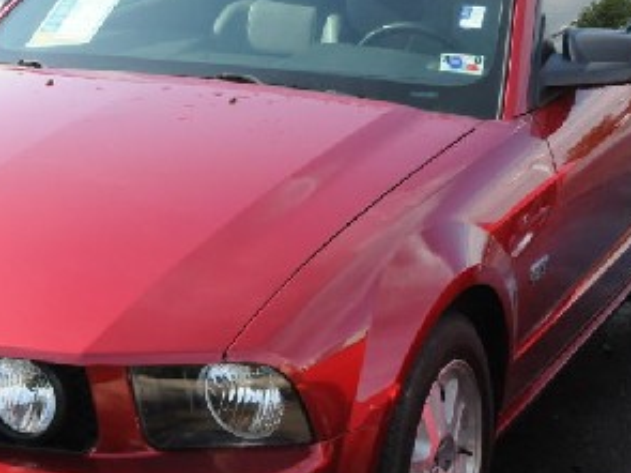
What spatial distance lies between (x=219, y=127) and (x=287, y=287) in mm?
826

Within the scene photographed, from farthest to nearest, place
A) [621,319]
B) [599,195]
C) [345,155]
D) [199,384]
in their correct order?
[621,319] > [599,195] > [345,155] > [199,384]

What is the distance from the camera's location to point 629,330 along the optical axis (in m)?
6.20

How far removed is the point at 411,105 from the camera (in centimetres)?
454

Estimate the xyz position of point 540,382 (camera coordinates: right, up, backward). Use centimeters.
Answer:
(58, -38, -479)

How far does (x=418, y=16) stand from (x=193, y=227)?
1.29m

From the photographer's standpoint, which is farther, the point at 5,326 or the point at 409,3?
the point at 409,3

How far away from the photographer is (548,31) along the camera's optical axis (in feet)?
16.2

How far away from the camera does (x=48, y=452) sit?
344cm

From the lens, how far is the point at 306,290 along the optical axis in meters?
3.61

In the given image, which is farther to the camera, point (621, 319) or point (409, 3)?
point (621, 319)

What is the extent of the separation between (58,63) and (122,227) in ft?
4.06

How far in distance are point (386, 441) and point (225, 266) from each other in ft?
1.54

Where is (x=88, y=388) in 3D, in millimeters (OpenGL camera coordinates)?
(-426, -285, -3429)

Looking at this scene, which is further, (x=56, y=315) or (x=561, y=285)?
(x=561, y=285)

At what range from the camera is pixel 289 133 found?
4290mm

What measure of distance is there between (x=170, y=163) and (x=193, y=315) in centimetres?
70

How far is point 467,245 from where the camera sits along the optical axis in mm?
4038

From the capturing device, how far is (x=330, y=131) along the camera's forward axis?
170 inches

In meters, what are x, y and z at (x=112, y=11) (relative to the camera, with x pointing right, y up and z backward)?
(-0.56, 0.62, -5.06)

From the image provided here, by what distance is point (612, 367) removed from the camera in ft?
19.1

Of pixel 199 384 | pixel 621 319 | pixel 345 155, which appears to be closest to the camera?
pixel 199 384

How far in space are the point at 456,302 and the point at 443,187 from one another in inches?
10.4
